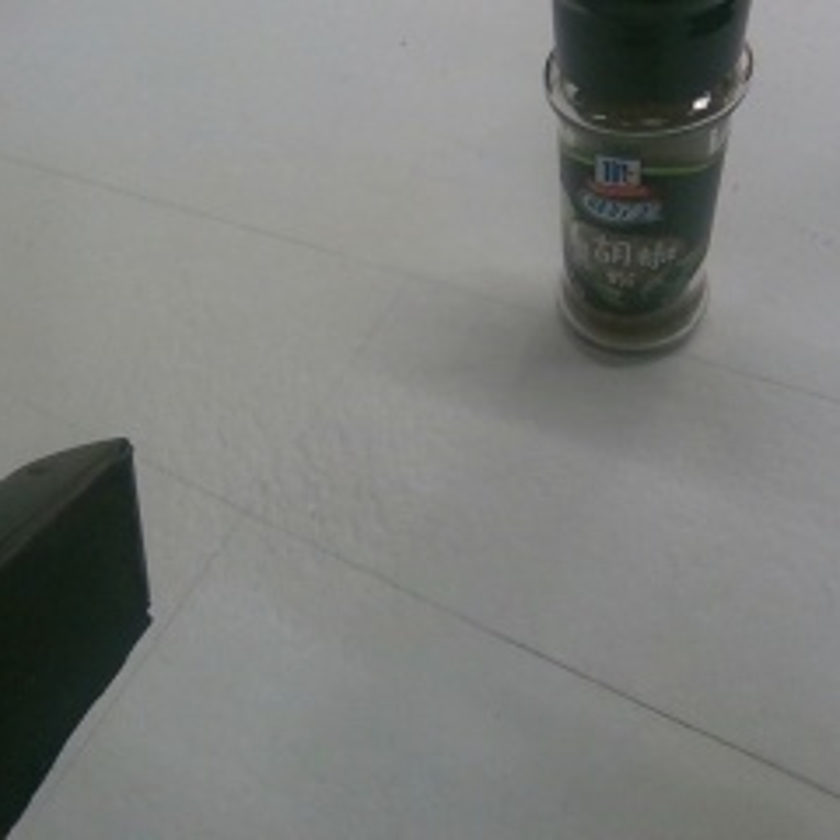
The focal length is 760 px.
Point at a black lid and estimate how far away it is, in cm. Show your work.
Location: (645, 50)
Opposite edges: (558, 52), (740, 52)
Apparent size = 740 - 558 = 182 px
Physical size ≈ 3.5 cm
Depth = focal length * physical size / apparent size = 760 * 3.5 / 182 = 14.6 cm
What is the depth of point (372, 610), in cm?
18.8
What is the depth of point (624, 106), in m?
0.152
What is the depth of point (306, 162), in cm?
28.8
